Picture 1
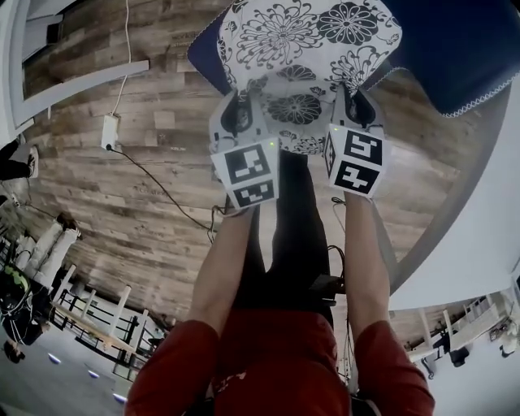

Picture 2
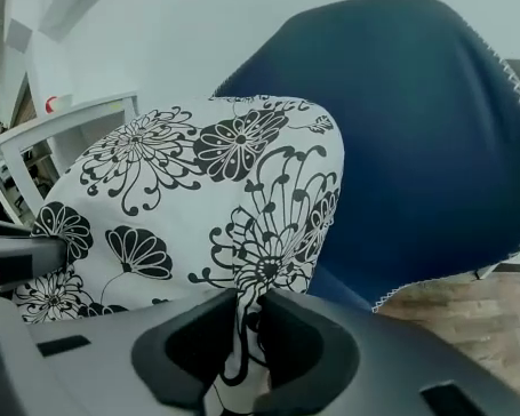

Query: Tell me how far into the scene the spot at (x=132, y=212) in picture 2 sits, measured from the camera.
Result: Roughly 13.1 centimetres from the viewpoint.
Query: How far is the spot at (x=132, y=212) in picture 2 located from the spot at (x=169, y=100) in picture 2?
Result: That's roughly 64.6 centimetres.
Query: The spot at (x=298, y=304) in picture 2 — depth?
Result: Around 8.4 centimetres.
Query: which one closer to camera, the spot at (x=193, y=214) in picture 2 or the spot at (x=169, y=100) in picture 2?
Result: The spot at (x=193, y=214) in picture 2 is the nearer one.
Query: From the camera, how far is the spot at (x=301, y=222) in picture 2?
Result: Estimated at 11.8 centimetres.
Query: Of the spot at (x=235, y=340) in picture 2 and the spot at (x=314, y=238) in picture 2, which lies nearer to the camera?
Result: The nearer one is the spot at (x=235, y=340) in picture 2.
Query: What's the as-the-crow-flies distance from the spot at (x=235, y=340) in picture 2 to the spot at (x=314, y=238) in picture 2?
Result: Roughly 8.7 centimetres in a straight line.
